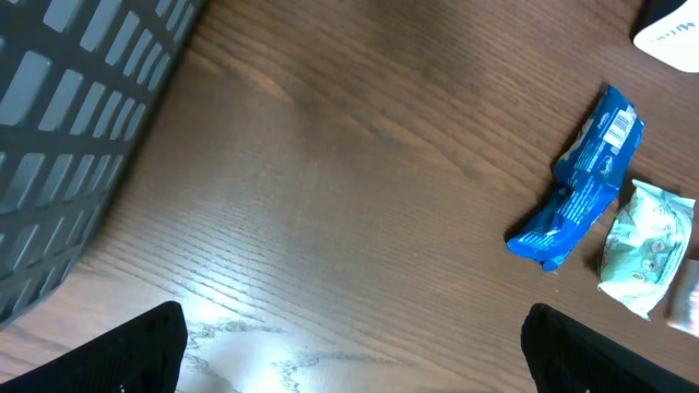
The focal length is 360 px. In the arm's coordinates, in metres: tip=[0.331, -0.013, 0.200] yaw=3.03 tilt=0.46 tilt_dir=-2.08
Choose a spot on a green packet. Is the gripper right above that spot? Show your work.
Green packet: pixel (647, 243)
Where the gripper would land: (302, 229)
Error right in the picture ≈ 0.314 m
Error up in the picture ≈ -0.014 m
Picture right, in the arm's axes = (cos(yaw), sin(yaw)) = (cos(3.03), sin(3.03)) = (-0.994, 0.111)
Picture up, in the arm's axes = (-sin(yaw), cos(yaw)) = (-0.111, -0.994)
Move = error right × picture right + error up × picture up = 0.314 × (-0.994, 0.111) + (-0.014) × (-0.111, -0.994) = (-0.311, 0.049) m
Goal = tip + move = (0.331, -0.013) + (-0.311, 0.049) = (0.020, 0.036) m
Distance to move = √((-0.311)² + 0.049²) = 0.315 m
Lined up (within 0.02 m)? 0.315 ≥ 0.02, so no
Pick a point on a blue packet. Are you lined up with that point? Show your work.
Blue packet: pixel (591, 167)
Where the gripper would land: (302, 229)
Error right in the picture ≈ 0.240 m
Error up in the picture ≈ 0.055 m
Picture right, in the arm's axes = (cos(yaw), sin(yaw)) = (cos(3.03), sin(3.03)) = (-0.994, 0.111)
Picture up, in the arm's axes = (-sin(yaw), cos(yaw)) = (-0.111, -0.994)
Move = error right × picture right + error up × picture up = 0.240 × (-0.994, 0.111) + 0.055 × (-0.111, -0.994) = (-0.245, -0.028) m
Goal = tip + move = (0.331, -0.013) + (-0.245, -0.028) = (0.086, -0.041) m
Distance to move = √((-0.245)² + (-0.028)²) = 0.247 m
Lined up (within 0.02 m)? 0.247 ≥ 0.02, so no
